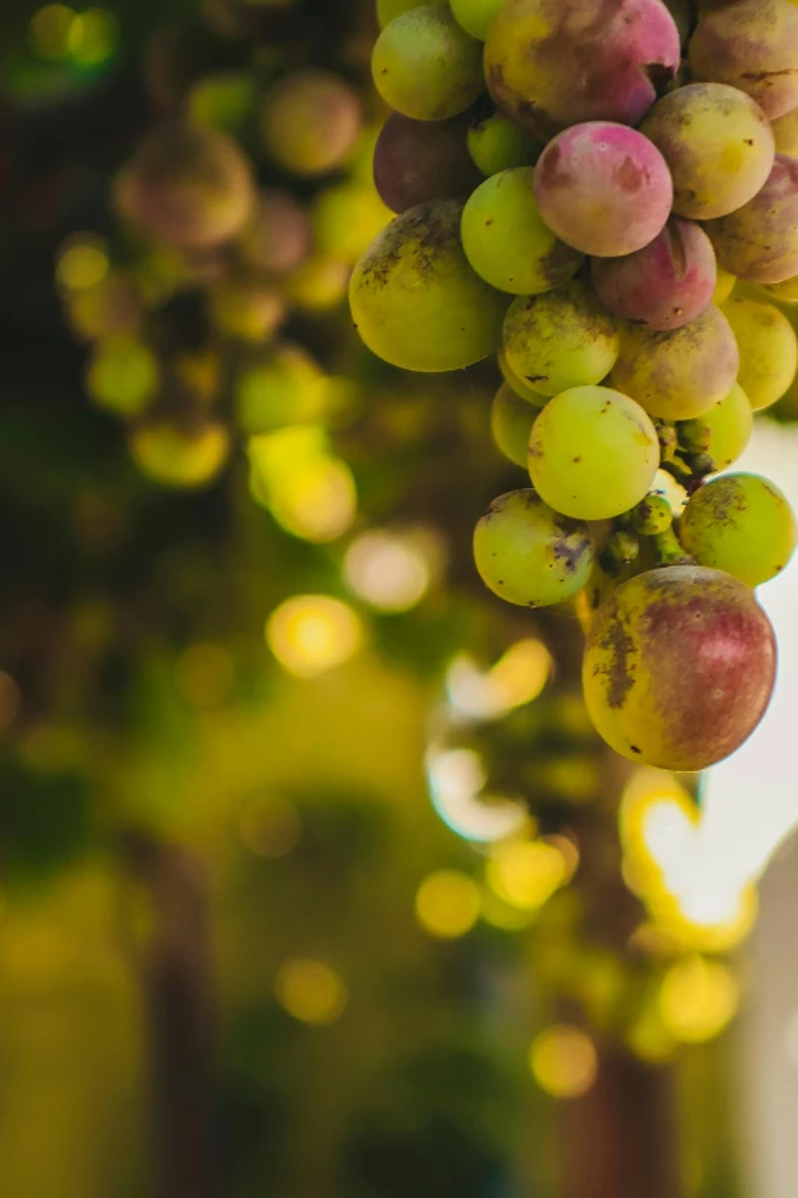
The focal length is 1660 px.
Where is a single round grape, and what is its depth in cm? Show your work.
Position in the image: (679, 667)
Endpoints: (645, 764), (713, 569)
Apparent size = sqrt((713 - 645)**2 + (764 - 569)**2) = 207 px
Physical size ~ 2.1 cm
Depth = focal length * physical size / apparent size = 1660 * 2.1 / 207 = 16.8 cm
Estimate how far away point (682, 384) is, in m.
0.18
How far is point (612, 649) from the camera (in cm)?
17.2
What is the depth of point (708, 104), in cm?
17.4
